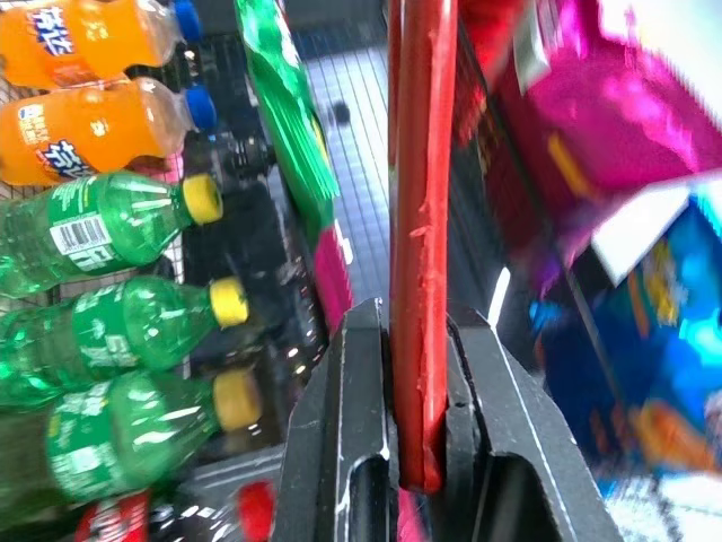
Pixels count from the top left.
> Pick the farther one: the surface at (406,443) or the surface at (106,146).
The surface at (106,146)
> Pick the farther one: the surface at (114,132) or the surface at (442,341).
The surface at (114,132)
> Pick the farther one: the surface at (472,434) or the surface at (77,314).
The surface at (77,314)
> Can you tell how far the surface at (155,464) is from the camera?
Roughly 223 mm
